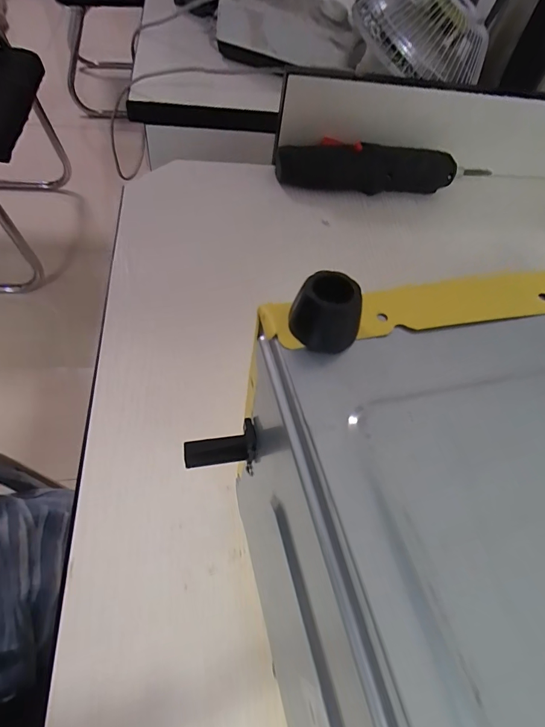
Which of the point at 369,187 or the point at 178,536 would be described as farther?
the point at 369,187

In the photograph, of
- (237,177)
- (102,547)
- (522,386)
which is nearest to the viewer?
(522,386)

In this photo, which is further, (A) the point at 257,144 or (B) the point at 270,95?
(A) the point at 257,144

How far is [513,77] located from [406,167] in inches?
11.06

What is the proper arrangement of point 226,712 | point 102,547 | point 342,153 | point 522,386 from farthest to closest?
point 342,153, point 102,547, point 226,712, point 522,386

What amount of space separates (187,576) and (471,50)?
0.783m

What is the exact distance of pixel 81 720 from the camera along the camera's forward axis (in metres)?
0.175

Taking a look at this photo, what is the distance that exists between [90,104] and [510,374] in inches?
102.27

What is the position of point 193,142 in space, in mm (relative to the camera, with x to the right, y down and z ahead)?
(-112, -311, 555)

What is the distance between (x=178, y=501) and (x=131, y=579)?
4.5 centimetres

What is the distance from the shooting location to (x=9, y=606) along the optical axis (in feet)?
1.053

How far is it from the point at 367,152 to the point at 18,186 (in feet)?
5.453

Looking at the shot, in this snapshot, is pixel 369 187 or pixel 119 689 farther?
pixel 369 187

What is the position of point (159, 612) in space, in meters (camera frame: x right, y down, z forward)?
(-0.058, 0.128, 0.202)

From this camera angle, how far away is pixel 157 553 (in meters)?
0.218

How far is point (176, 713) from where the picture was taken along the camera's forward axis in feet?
0.595

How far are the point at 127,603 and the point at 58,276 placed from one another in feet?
5.013

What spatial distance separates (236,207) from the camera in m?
0.508

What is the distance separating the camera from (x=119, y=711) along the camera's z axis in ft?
0.588

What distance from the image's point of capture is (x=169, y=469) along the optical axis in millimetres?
244

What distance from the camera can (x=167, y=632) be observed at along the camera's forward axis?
198mm

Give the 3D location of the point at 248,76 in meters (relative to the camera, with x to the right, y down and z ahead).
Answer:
(-0.028, -0.339, 0.465)

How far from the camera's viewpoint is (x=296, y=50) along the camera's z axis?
60.7 centimetres
